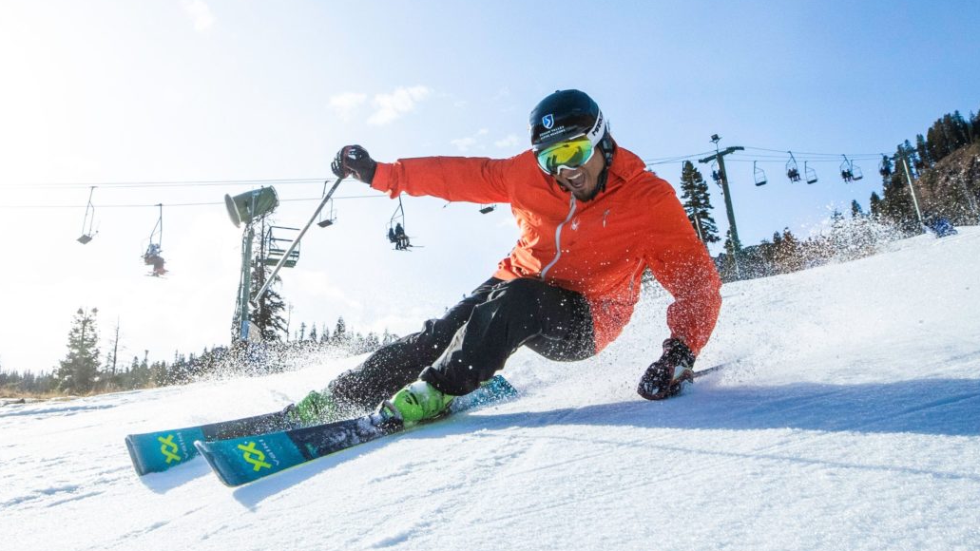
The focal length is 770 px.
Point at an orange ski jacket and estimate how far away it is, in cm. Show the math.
Location: (583, 235)
Endpoints: (378, 163), (718, 293)
Apparent size = √((718 - 378)² + (293 - 163)²) = 364 px
Actual size ≈ 134.3 cm
Distance from the camera = focal length × actual size / apparent size = 770 × 134.3 / 364 = 284.1 cm
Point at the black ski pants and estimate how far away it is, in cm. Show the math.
Location: (474, 341)
Endpoints: (332, 389), (587, 303)
Apparent size = √((587 - 332)² + (389 - 303)²) = 269 px
Actual size ≈ 95.5 cm
Distance from the camera = focal length × actual size / apparent size = 770 × 95.5 / 269 = 273.4 cm
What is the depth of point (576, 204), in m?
2.80
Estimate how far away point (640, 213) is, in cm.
275.8
